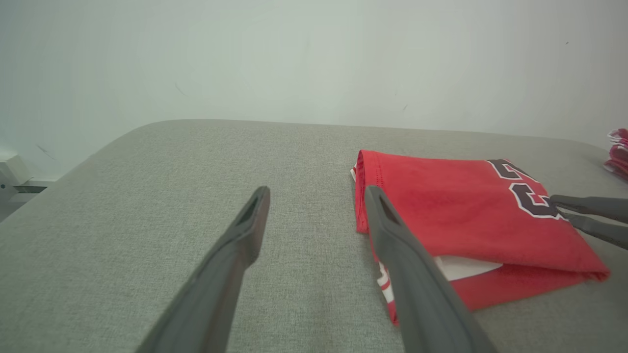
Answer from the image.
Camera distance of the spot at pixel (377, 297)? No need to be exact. 192 millimetres
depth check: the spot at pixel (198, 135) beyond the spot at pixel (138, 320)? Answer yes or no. Yes
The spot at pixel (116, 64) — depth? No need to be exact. 554 millimetres
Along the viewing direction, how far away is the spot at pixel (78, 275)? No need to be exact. 191 millimetres
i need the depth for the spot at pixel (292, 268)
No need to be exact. 206 millimetres
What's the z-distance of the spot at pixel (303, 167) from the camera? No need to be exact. 317 millimetres
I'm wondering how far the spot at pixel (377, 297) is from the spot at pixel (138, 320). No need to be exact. 182 millimetres
